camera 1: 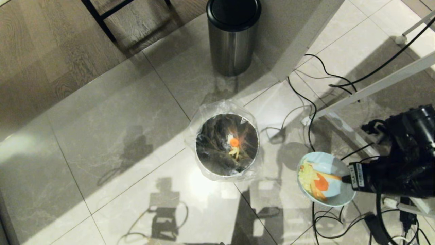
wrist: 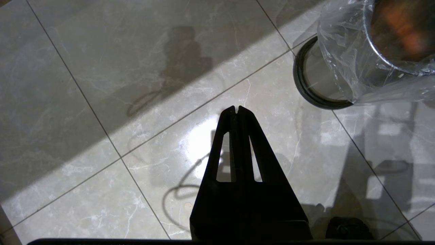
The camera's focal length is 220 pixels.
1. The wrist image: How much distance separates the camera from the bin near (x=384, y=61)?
It's about 14.1 in away.
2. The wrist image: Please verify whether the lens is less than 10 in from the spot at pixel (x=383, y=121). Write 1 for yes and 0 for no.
0
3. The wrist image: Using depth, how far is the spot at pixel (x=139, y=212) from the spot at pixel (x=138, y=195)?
Approximately 2.0 in.
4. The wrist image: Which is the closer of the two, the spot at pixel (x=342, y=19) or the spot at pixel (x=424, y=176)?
Closer: the spot at pixel (x=342, y=19)
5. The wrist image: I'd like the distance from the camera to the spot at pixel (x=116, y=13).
It's roughly 27.8 in from the lens.
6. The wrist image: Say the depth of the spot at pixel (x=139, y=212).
Close to 26.1 in.
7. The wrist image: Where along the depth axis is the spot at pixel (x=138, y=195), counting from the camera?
Roughly 26.2 in from the viewpoint.
